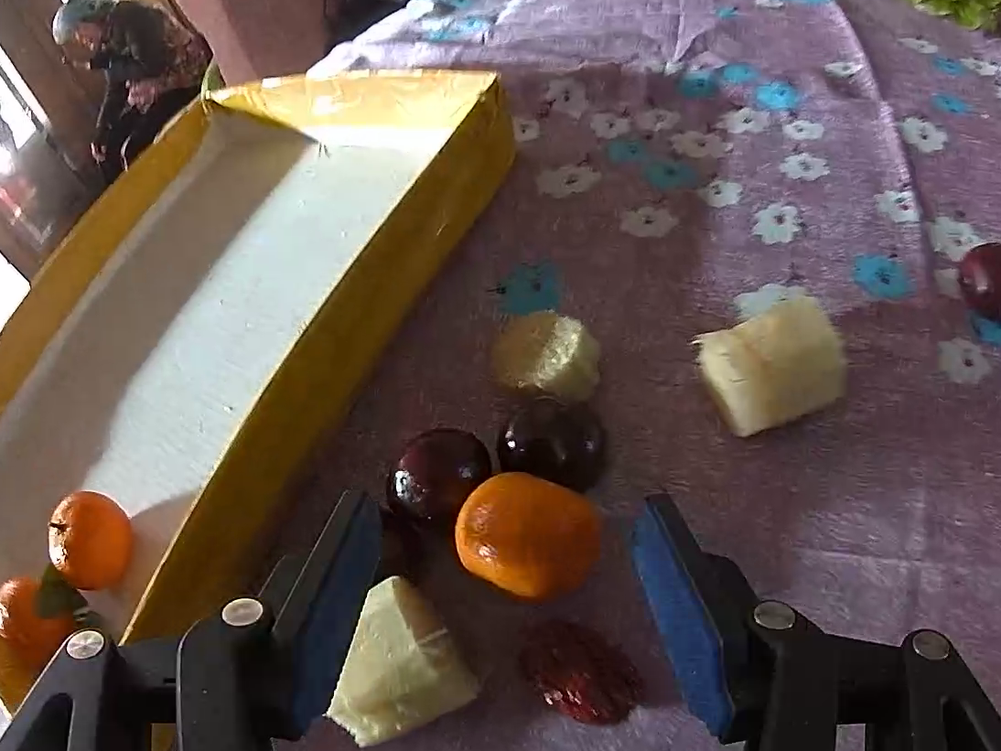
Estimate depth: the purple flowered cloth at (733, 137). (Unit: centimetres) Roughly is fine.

22 centimetres

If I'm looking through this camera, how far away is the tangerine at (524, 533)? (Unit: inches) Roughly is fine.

5 inches

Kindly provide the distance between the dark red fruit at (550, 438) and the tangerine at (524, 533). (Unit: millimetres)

29 millimetres

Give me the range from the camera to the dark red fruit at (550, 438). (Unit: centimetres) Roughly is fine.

14 centimetres

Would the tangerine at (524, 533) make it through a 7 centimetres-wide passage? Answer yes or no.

Yes

